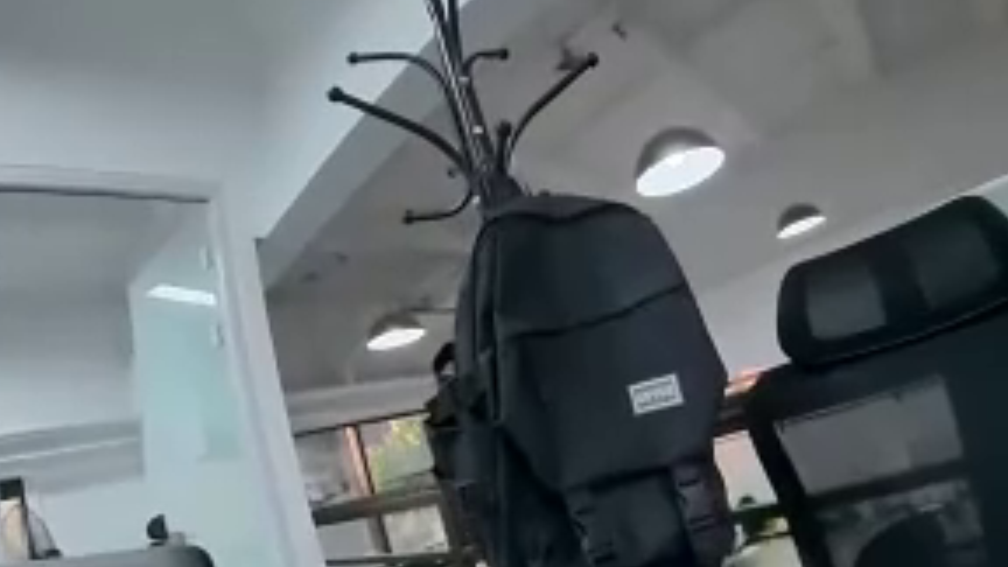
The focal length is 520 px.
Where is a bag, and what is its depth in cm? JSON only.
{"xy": [575, 418], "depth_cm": 49.3}
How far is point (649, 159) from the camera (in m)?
2.663
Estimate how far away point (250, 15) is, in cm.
209.9
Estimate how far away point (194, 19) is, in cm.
197.6
